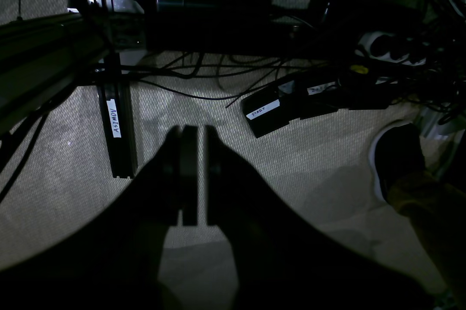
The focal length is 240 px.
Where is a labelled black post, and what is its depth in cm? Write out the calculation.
Location: (113, 118)
Edges: (104, 132), (133, 128)
Apparent span = √((133 − 104)² + (132 − 128)²) = 29 px
True span ≈ 7.2 cm
Distance from the camera = focal length × true span / apparent span = 240 × 7.2 / 29 = 59.6 cm
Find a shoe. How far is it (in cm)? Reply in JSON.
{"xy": [395, 156], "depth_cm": 63.3}
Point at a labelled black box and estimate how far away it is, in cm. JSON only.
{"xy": [266, 114], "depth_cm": 57.9}
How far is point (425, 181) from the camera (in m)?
0.592
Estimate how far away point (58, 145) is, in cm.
61.8
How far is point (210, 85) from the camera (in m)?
0.581
